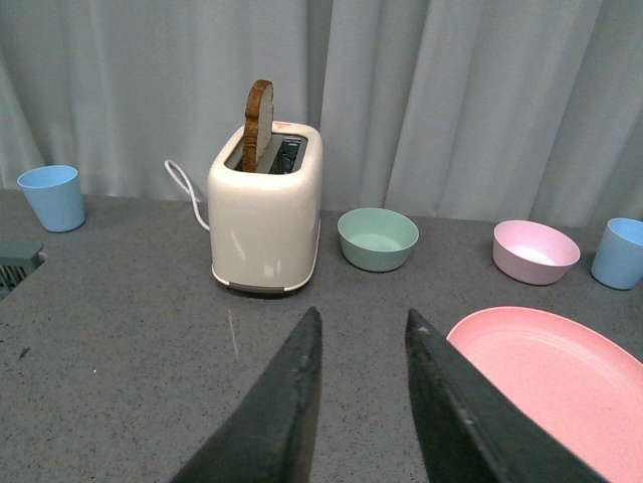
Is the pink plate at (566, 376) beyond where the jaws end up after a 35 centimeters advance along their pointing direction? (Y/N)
N
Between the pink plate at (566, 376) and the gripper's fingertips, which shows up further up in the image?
the gripper's fingertips
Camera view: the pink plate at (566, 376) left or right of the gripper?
right
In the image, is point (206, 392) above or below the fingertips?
below
